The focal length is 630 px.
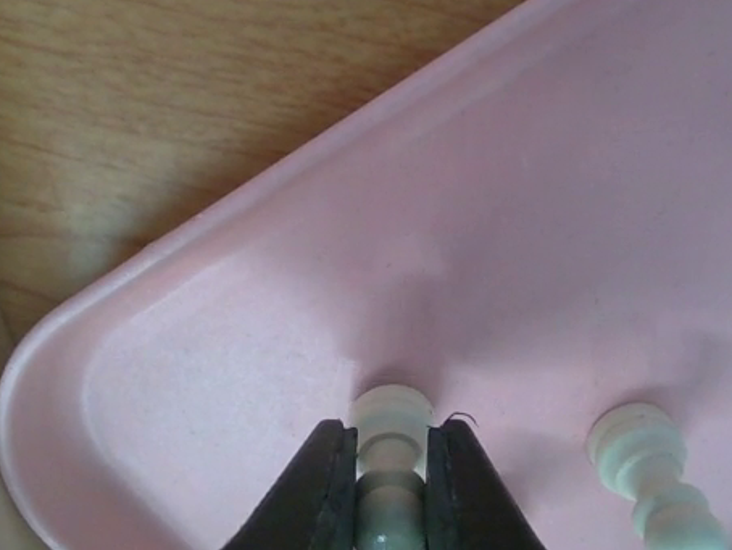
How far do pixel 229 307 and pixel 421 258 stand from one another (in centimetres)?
3.3

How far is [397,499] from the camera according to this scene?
8.5 cm

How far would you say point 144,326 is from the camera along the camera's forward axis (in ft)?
0.359

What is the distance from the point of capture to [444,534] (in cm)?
6.8

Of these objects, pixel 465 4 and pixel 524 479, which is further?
pixel 524 479

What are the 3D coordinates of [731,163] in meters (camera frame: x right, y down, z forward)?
(0.056, -0.017, 0.094)

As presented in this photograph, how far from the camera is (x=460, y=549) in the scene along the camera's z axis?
0.060 m

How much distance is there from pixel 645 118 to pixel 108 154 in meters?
0.083

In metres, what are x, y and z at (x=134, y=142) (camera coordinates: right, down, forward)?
(-0.036, -0.021, 0.098)

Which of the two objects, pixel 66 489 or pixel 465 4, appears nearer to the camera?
pixel 465 4

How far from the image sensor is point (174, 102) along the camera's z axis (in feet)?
0.313

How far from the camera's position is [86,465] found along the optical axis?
119 millimetres

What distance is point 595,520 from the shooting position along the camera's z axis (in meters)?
0.125

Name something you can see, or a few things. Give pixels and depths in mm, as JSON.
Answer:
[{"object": "pale pawn", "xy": [392, 415], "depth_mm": 103}, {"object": "pink tray", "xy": [647, 170], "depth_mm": 95}]

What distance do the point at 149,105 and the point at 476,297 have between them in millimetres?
60

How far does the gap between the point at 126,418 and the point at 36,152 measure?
0.162 feet

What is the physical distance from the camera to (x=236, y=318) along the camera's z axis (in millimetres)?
108
